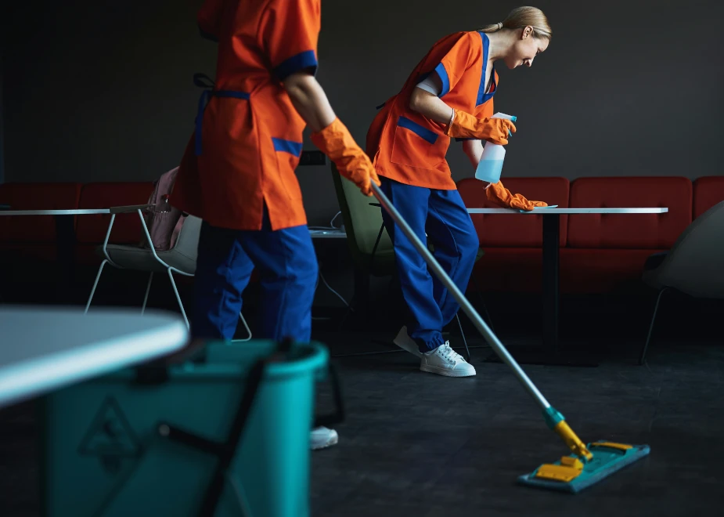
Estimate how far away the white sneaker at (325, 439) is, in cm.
175.5
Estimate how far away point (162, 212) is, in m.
3.158
